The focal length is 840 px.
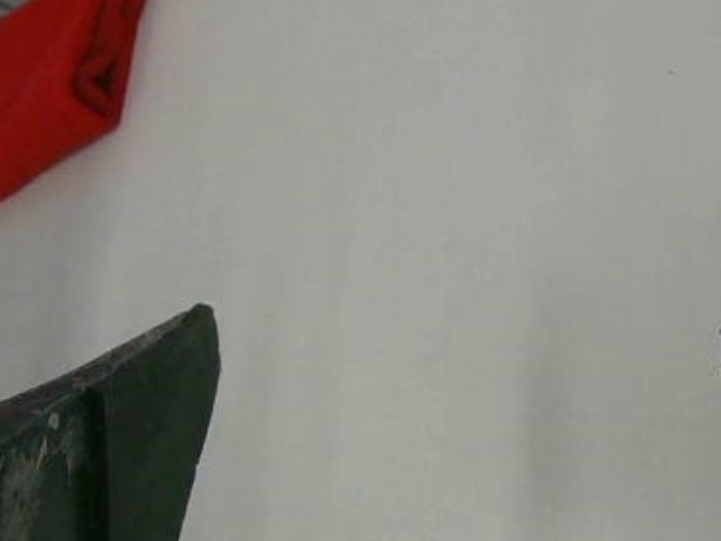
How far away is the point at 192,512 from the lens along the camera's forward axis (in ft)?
1.420

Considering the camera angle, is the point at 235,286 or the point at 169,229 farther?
the point at 169,229

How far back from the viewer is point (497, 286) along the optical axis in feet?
1.079

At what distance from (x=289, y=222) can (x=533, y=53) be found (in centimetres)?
16.0

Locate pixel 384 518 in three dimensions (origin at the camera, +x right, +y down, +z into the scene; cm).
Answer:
(1.1, 9.7, 33.9)

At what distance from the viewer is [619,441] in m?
0.271

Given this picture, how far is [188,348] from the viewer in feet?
0.453

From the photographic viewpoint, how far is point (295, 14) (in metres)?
0.503

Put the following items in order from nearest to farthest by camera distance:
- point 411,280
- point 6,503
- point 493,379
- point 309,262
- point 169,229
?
point 6,503
point 493,379
point 411,280
point 309,262
point 169,229

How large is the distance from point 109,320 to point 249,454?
184 mm

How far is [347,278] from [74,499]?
29.6 centimetres

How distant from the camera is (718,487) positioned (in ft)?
0.797

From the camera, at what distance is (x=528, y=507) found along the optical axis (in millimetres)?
291

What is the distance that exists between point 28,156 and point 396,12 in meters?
0.401

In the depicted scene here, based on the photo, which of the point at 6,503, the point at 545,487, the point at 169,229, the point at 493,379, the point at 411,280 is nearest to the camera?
the point at 6,503

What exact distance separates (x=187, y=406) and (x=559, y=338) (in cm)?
18.9

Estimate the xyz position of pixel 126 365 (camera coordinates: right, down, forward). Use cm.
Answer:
(-3.0, 1.2, 11.8)

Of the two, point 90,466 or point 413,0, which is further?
point 413,0

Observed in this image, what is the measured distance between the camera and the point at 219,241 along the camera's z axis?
0.488 m

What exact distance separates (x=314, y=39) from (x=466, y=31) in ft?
0.398

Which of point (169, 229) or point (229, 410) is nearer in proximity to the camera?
point (229, 410)

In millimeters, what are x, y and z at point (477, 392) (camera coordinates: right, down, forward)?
(46, 46, 322)

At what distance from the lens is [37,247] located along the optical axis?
0.674 metres
